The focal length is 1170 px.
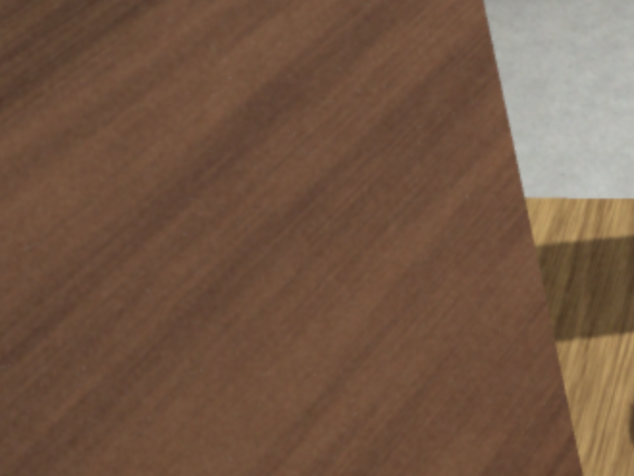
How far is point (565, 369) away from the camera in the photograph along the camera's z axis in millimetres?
579

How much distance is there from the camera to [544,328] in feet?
1.460

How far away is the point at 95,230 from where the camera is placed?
10.54 inches

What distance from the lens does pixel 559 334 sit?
1.967 ft

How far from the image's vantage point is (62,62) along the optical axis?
260mm

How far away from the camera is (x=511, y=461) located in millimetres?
447

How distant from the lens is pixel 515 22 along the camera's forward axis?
9.297 feet

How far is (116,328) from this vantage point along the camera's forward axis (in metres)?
0.279

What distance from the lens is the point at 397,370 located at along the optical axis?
1.225ft
